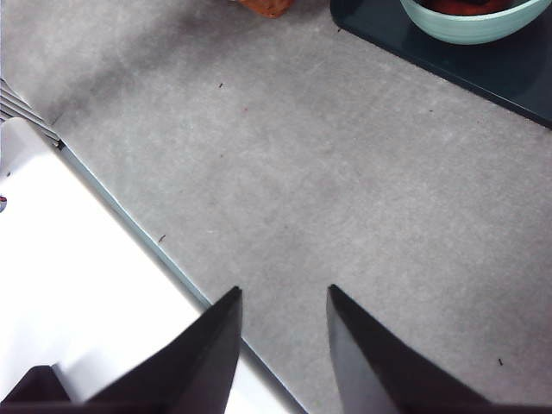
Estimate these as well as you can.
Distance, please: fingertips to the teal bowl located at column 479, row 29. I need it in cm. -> 23.6cm.
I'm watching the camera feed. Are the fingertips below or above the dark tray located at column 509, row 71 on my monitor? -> Below.
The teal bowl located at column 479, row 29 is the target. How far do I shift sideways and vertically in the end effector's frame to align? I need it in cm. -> 12.9cm right and 8.7cm up.
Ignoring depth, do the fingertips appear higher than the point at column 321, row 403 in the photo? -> Yes.
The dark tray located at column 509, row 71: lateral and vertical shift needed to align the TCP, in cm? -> 16.5cm right and 6.1cm up.
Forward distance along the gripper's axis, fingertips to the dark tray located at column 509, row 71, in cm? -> 19.8cm.
